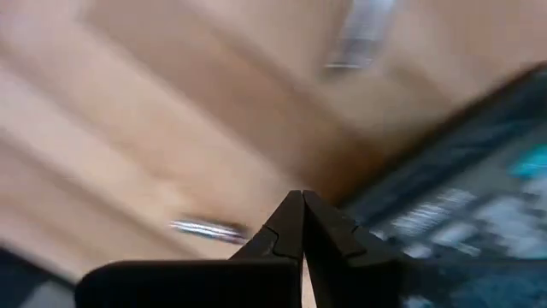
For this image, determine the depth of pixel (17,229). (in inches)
Its depth is about 7.7 inches.
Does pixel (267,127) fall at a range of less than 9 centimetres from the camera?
No.
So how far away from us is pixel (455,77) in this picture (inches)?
Around 5.0 inches.
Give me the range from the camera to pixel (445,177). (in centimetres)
About 14.0 centimetres.
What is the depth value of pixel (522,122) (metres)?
Approximately 0.126 metres.
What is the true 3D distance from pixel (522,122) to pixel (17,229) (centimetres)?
My estimate is 31.5 centimetres.
